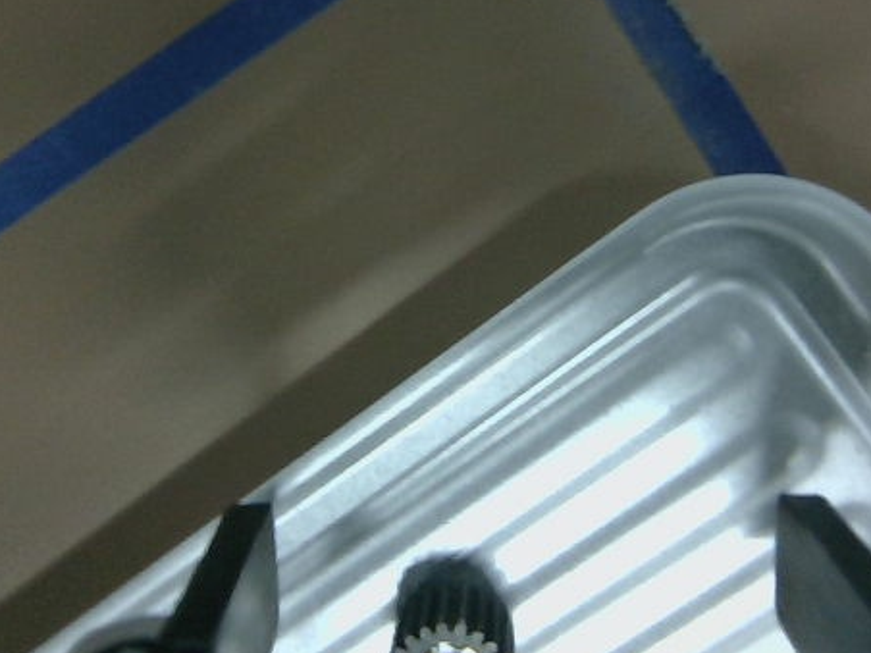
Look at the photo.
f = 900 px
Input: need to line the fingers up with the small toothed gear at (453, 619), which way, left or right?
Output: left
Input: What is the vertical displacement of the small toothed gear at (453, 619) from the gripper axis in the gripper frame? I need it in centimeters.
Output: down: 1
